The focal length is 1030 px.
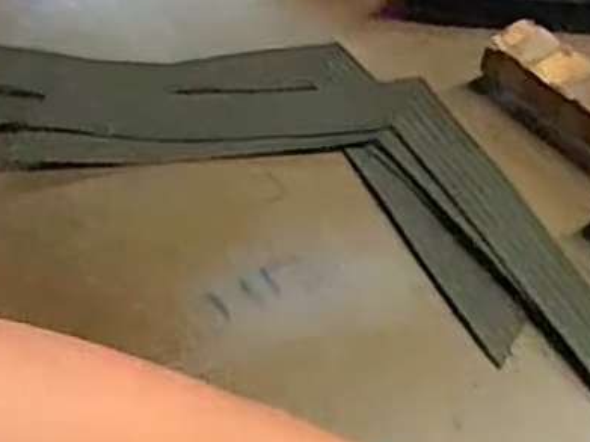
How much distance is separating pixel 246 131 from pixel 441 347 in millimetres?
172

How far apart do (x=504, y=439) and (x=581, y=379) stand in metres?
0.054

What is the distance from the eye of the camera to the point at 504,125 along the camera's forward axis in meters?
0.586

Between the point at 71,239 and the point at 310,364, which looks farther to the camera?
the point at 71,239

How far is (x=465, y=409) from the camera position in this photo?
0.466 m

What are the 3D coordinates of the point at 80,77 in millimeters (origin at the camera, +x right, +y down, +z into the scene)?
(-122, -82, 587)

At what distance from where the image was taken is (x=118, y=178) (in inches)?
21.39

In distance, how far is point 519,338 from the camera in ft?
1.607

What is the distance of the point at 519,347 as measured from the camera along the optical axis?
1.599 ft

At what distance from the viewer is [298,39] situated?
621 mm

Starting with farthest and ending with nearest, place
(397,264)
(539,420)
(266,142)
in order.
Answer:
(266,142)
(397,264)
(539,420)

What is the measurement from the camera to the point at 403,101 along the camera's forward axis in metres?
0.573

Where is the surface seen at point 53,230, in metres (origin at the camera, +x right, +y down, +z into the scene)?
(-0.128, 0.005, 0.549)

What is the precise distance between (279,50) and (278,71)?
0.049ft

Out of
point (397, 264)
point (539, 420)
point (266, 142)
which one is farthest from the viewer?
point (266, 142)

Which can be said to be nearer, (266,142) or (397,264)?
(397,264)

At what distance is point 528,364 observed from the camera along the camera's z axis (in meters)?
0.484

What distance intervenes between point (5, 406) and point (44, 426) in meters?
0.011

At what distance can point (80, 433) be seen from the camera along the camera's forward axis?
0.276 m

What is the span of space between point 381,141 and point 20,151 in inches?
7.61

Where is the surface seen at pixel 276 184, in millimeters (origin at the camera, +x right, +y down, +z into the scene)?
(-10, -20, 551)

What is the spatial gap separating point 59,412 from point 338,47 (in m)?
0.383

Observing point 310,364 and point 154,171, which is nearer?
point 310,364
